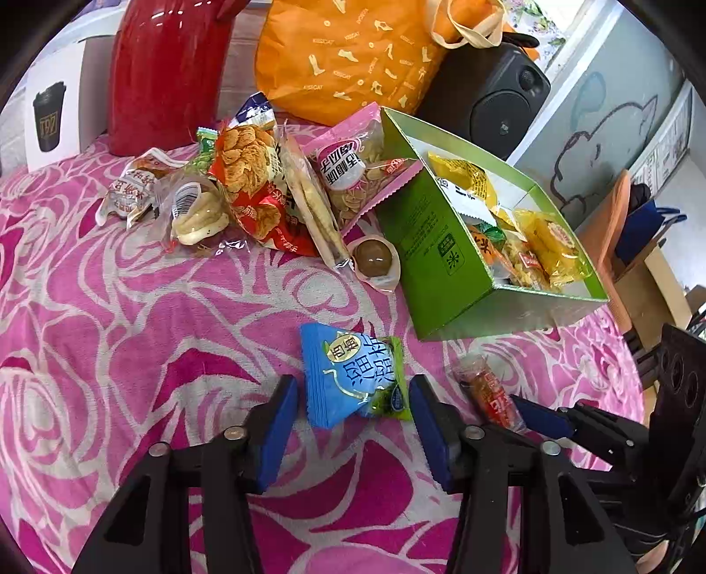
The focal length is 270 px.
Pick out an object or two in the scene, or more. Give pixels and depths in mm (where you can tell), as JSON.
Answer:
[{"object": "tabletop", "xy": [133, 309], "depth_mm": 104}, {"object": "orange bag", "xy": [344, 58]}, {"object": "red jug", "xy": [168, 75]}]

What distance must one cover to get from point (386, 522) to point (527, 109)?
45.9 centimetres

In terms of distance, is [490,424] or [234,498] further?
[490,424]

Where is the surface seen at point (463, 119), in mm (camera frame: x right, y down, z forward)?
(136, -239, 260)

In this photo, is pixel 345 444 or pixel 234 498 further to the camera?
pixel 345 444

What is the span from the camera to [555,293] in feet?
0.480

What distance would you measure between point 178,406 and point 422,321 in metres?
0.142

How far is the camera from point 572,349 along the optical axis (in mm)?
248

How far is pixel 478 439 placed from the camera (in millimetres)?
72

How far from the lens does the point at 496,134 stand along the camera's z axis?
274 mm

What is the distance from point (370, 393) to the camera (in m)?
0.114

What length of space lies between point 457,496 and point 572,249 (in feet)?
0.861

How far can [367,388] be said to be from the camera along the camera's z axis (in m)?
0.113

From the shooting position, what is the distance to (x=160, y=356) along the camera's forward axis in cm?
10.0

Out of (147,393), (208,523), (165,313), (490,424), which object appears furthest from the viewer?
(490,424)

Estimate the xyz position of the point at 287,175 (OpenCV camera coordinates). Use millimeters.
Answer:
(-32, -65, 117)

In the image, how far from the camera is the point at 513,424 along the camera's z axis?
134mm
